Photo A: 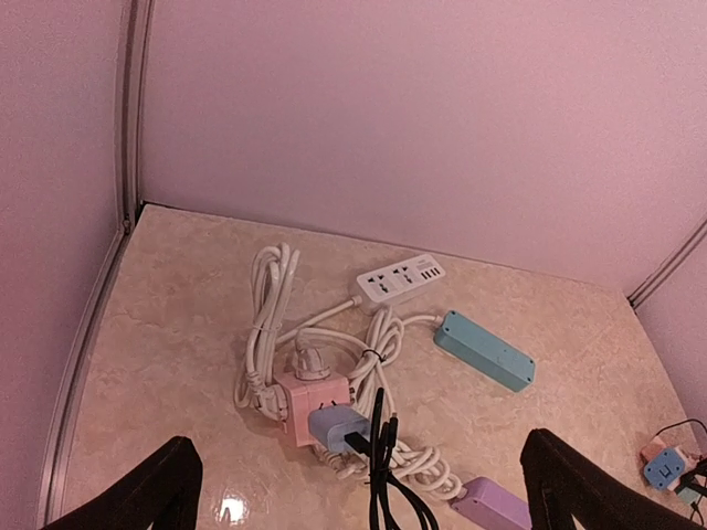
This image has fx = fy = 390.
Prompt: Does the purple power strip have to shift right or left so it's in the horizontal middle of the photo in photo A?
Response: left

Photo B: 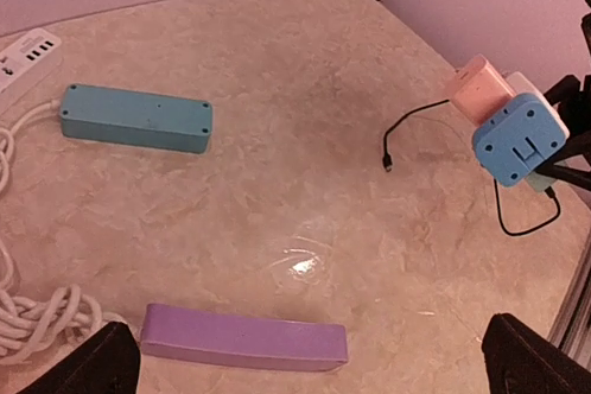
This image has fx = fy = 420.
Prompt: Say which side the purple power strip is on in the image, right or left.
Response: left

